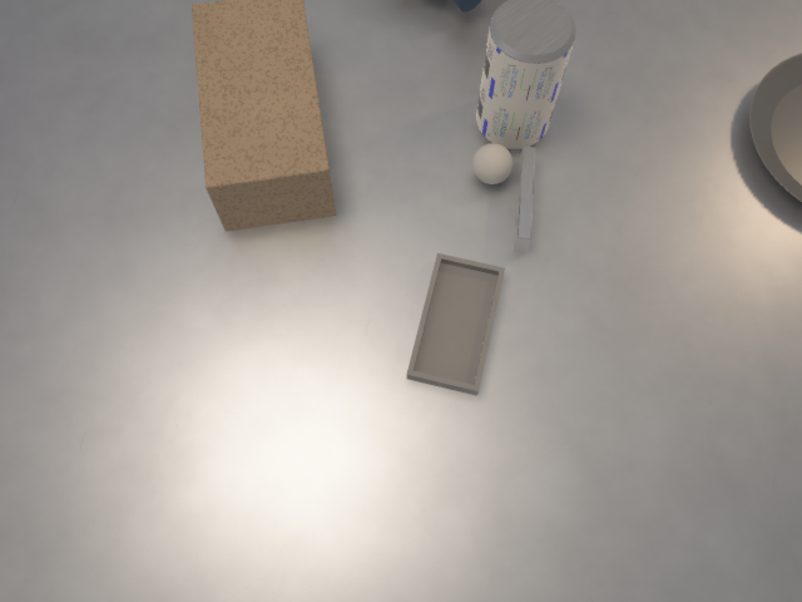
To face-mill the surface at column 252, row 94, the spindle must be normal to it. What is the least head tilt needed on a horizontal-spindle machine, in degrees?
90°

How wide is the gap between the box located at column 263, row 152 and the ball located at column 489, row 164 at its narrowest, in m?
0.12m

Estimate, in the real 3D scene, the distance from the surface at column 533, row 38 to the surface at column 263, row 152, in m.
0.22m

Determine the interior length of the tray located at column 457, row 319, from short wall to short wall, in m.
0.10m

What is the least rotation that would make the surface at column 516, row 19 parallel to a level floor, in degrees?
0°

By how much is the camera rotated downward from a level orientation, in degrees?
67°

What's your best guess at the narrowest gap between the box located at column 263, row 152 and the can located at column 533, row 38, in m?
0.14m

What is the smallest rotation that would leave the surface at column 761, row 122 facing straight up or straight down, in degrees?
28°

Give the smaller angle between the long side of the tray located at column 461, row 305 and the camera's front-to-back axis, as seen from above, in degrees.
14°

